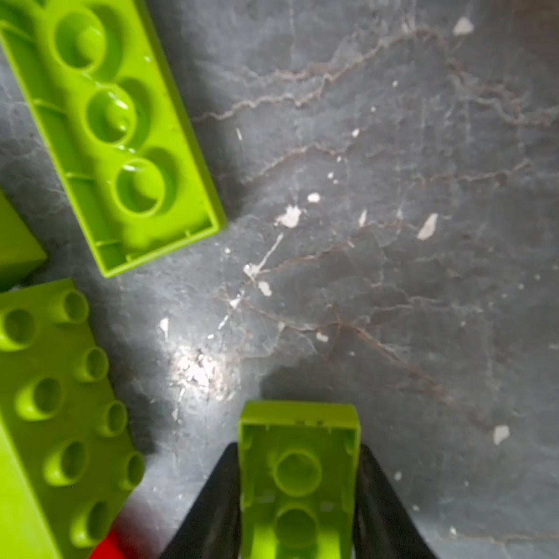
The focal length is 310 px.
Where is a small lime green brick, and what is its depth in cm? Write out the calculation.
Position in the image: (300, 439)
Opposite edges: (241, 480), (355, 480)
Size in pixels = 355 − 241 = 114 px
True size ≈ 2.9 cm
Depth = focal length × true size / size in pixels = 310 × 2.9 / 114 = 7.9 cm
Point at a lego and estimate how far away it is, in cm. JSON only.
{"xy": [20, 414], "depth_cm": 7.0}
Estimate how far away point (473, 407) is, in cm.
9.2
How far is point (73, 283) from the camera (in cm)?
9.2
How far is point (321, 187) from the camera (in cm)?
8.4
